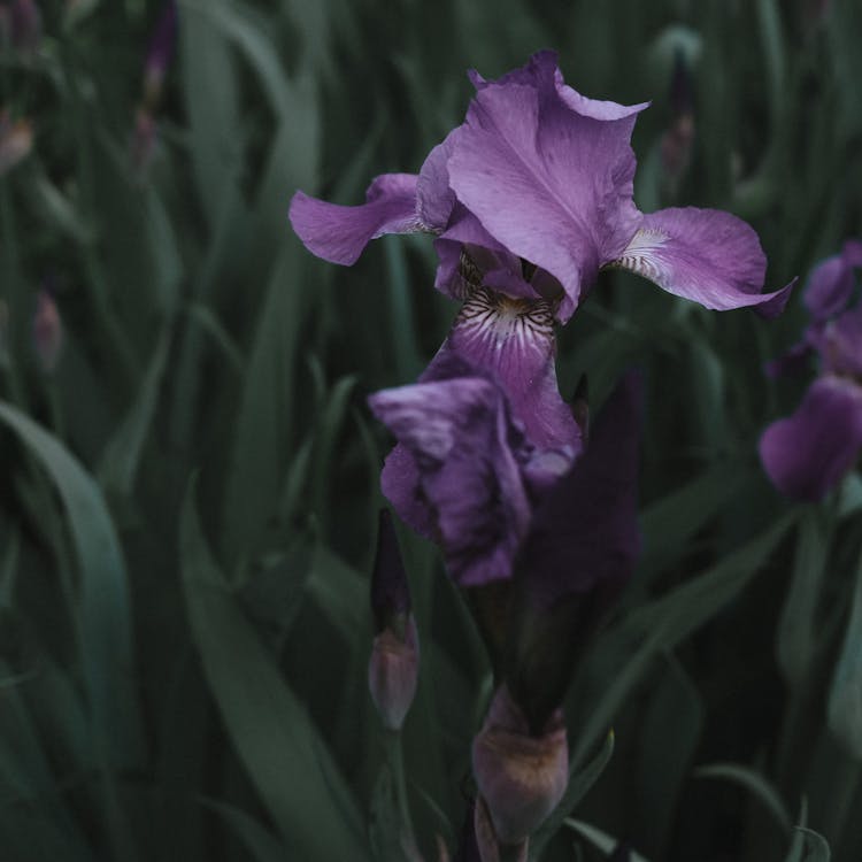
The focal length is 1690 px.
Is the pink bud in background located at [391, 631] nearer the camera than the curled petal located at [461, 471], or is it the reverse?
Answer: the curled petal
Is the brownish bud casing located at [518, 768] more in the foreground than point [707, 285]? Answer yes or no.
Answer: yes
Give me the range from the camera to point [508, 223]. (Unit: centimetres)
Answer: 36.1cm
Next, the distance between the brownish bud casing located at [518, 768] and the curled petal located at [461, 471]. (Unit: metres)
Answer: 0.063m
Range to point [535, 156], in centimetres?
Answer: 37.2cm
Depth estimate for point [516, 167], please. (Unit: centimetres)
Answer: 36.9cm
